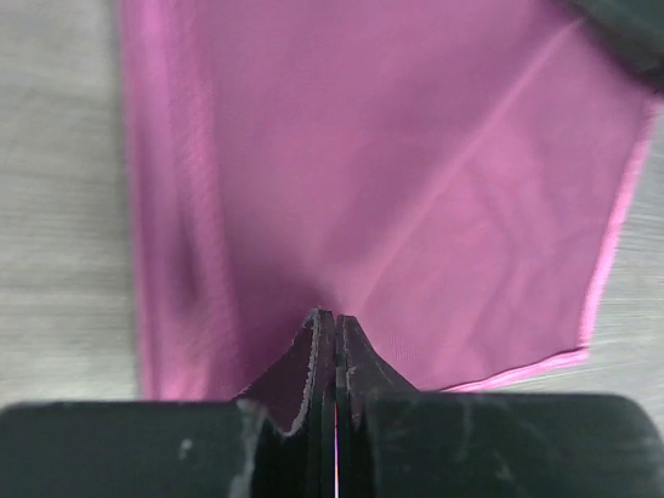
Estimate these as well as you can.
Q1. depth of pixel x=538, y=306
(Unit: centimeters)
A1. 24.7 cm

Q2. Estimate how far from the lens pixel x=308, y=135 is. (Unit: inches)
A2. 5.9 in

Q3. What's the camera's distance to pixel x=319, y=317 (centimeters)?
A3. 14.6 cm

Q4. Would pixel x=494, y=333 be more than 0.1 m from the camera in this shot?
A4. Yes

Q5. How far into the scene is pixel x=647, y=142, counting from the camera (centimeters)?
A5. 25.3 cm

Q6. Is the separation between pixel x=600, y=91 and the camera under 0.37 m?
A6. Yes

